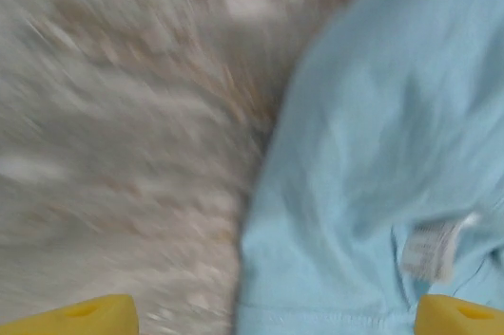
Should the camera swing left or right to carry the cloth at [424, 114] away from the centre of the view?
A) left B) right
A

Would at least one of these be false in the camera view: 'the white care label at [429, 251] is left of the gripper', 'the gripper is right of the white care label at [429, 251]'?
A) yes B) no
A

